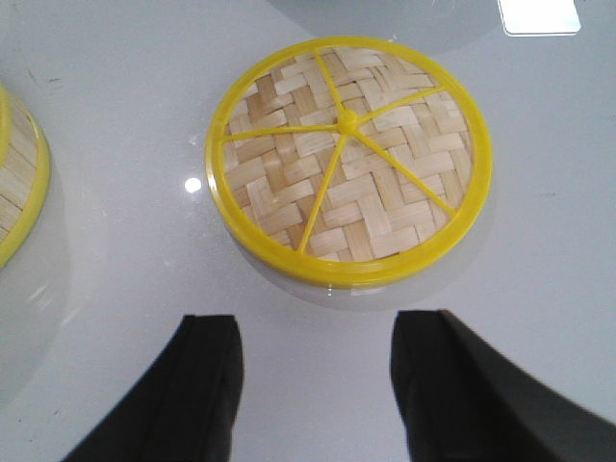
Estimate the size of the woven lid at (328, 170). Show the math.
Physical size: about 21.6 cm
Edges: (227, 222), (470, 100)
Size in the image = sqrt((470 - 227)^2 + (222 - 100)^2) = 272 px
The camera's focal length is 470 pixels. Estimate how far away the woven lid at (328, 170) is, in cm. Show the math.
Distance = focal length * physical size / size in the image = 470 * 21.6 / 272 = 37.3 cm
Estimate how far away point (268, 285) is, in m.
0.341
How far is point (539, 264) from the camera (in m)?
0.343
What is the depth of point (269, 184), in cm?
34.5
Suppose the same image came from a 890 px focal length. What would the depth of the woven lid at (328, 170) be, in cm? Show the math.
Distance = focal length * physical size / size in the image = 890 * 21.6 / 272 = 70.7 cm
